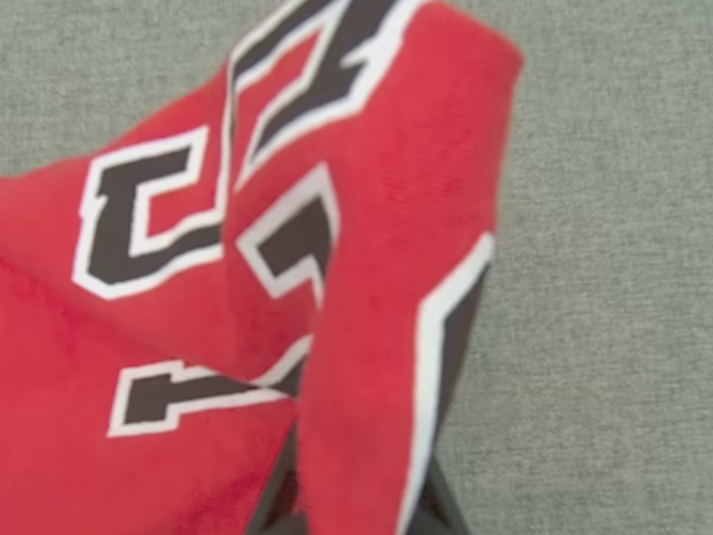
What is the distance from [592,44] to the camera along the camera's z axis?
19.3 centimetres

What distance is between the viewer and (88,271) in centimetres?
15.2

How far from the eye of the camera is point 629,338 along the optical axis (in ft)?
0.54

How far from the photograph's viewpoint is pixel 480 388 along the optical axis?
15.8 centimetres

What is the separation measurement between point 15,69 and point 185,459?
0.11 metres

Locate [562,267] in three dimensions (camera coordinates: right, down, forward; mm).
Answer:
(47, 0, 170)

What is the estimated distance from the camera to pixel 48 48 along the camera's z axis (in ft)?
0.61

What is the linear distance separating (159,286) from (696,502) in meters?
0.12

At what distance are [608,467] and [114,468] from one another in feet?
0.34

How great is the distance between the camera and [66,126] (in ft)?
0.58

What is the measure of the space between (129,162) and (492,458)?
103mm

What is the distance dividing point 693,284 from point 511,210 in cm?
4.5

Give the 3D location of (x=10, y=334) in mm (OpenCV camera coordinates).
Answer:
(-75, 14, 152)

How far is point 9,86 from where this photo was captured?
18.2cm

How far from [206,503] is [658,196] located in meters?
0.13

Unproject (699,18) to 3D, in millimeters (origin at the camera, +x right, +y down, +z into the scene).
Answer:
(89, -64, 198)

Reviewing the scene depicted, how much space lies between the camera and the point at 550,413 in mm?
157

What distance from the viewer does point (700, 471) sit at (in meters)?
0.15
